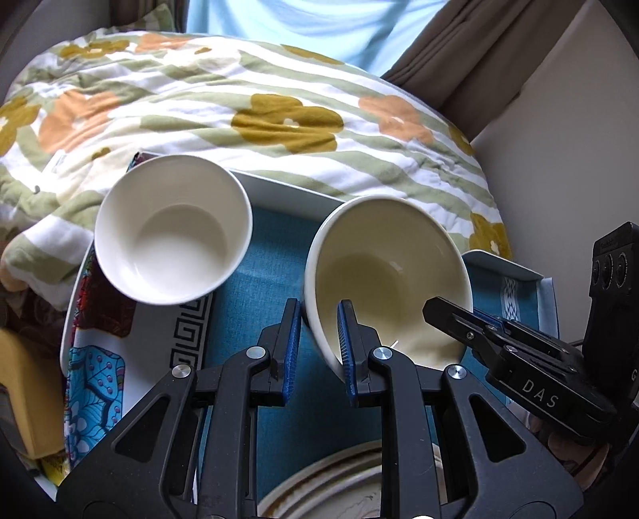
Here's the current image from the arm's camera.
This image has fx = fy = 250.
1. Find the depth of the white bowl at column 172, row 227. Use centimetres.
18.3 cm
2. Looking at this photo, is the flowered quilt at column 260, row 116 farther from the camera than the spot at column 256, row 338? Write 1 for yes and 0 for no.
1
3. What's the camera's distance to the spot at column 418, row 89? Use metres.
1.002 m
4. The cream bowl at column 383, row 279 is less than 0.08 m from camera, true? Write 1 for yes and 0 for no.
0
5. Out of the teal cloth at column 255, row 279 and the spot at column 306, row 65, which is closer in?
the teal cloth at column 255, row 279
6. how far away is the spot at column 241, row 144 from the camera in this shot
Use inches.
19.6 in
